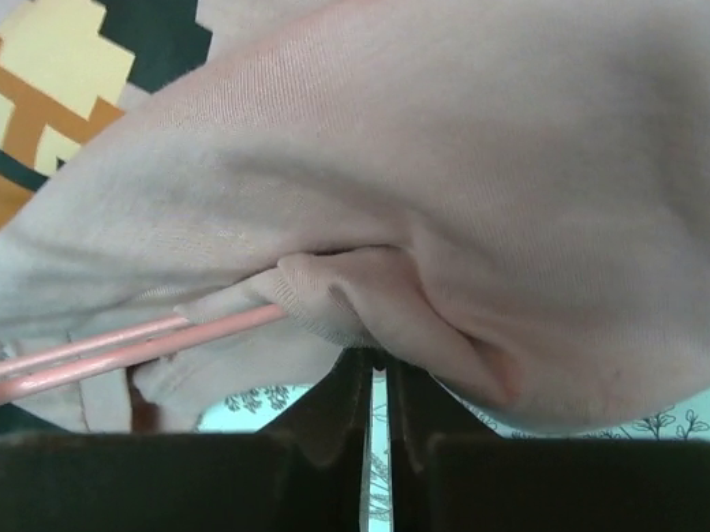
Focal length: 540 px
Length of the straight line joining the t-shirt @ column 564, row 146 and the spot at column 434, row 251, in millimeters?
33
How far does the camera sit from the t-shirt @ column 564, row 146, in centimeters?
10.1
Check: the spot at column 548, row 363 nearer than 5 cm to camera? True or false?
False
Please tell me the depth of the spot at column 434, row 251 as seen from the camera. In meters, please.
0.114
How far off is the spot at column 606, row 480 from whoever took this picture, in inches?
1.2
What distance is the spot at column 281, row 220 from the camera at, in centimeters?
12.1
